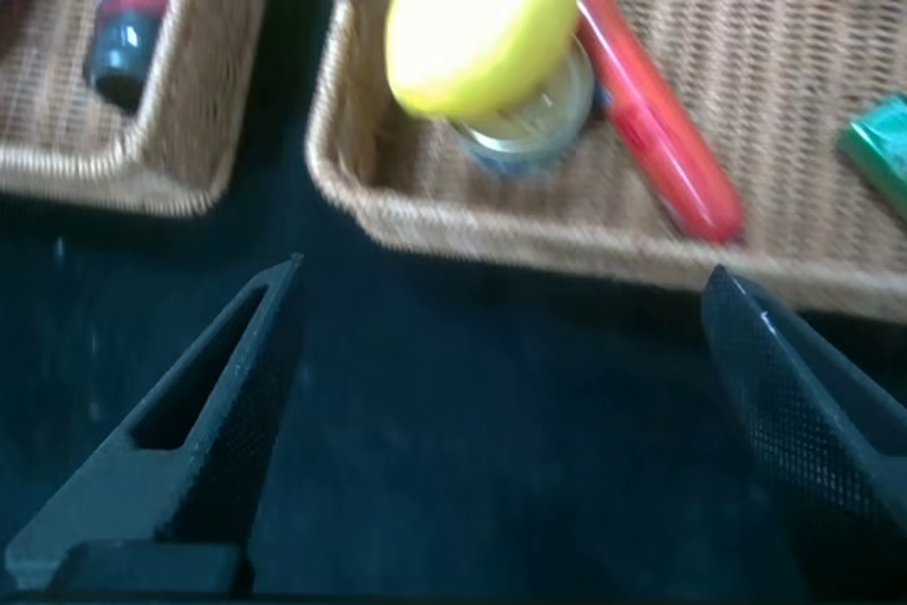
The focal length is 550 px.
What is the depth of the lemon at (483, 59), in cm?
20.3
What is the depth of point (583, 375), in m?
0.263
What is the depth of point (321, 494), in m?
0.269
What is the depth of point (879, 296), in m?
0.218
